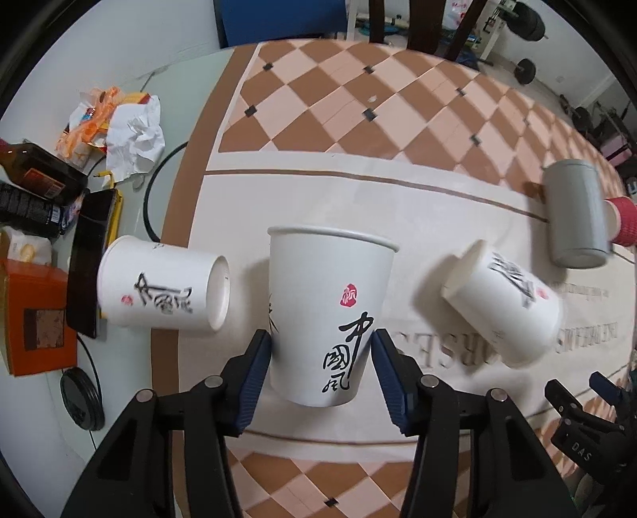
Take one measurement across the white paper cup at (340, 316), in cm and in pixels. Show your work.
Physical size ≈ 5.3 cm
Edges: (269, 316), (379, 316)
Size in pixels = 379 − 269 = 110 px
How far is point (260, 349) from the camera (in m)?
0.098
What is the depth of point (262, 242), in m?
0.188
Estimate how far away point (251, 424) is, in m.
0.170
